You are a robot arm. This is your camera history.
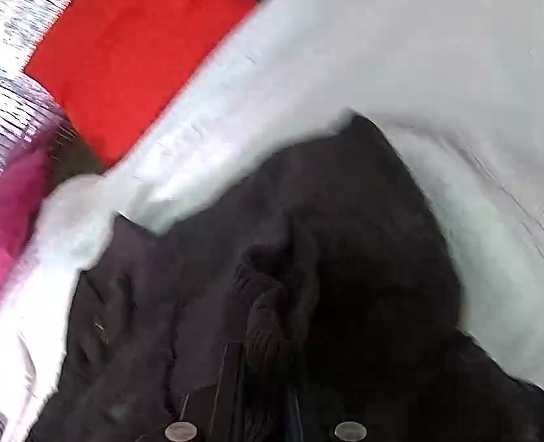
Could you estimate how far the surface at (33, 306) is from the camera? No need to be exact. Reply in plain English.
Approximately 52cm.
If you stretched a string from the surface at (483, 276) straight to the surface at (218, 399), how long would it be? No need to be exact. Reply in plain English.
The distance is about 13cm.
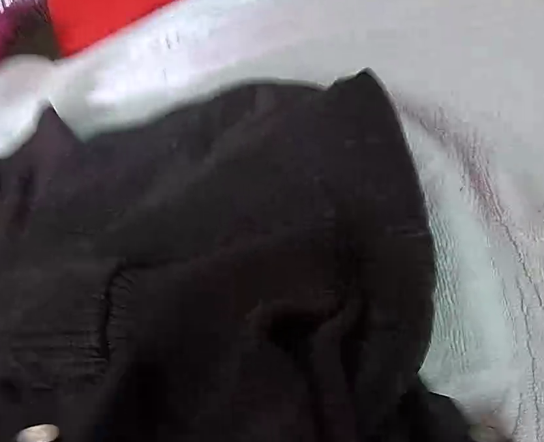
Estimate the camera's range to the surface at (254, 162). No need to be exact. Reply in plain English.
I'd estimate 14cm.
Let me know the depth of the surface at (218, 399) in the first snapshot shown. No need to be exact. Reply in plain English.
I'd estimate 9cm.
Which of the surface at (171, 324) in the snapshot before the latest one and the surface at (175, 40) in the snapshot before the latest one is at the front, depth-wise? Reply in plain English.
The surface at (171, 324) in the snapshot before the latest one, I think.
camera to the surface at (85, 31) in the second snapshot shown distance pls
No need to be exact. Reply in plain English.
That's 52cm.
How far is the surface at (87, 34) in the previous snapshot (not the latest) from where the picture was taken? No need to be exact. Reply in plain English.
Its depth is about 66cm.
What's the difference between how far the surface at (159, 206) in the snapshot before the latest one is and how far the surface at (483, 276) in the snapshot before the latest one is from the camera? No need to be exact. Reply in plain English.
The surface at (159, 206) in the snapshot before the latest one is farther by 24cm.
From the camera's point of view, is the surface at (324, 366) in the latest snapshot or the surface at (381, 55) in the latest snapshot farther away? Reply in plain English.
The surface at (381, 55) in the latest snapshot, by depth.
